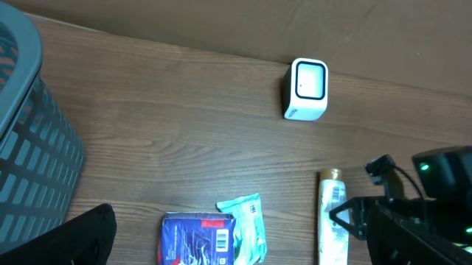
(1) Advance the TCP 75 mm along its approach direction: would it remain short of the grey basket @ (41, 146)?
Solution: yes
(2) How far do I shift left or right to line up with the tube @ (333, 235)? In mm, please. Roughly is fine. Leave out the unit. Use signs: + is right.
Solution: +183
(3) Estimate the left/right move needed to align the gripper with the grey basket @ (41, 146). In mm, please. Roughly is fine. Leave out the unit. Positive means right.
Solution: -236
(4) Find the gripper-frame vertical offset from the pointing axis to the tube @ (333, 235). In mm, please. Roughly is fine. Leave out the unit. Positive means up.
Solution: -302
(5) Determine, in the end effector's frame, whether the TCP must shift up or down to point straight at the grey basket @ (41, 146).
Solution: down
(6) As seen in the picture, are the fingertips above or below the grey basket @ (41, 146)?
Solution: below
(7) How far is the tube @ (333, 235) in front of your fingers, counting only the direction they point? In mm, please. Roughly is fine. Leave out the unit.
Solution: 251
